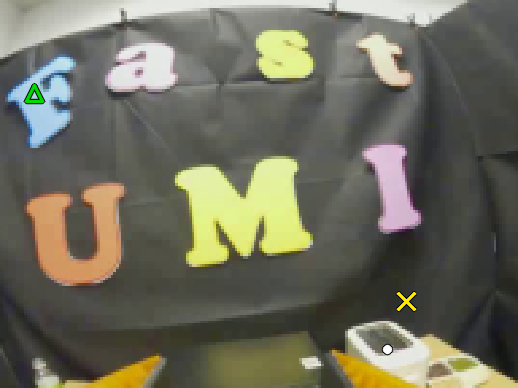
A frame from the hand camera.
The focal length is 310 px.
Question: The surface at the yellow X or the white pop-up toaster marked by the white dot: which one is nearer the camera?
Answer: the white pop-up toaster marked by the white dot

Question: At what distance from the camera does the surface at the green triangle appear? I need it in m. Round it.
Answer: approx. 0.84 m

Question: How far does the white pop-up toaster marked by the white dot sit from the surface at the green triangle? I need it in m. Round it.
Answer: approx. 1.33 m

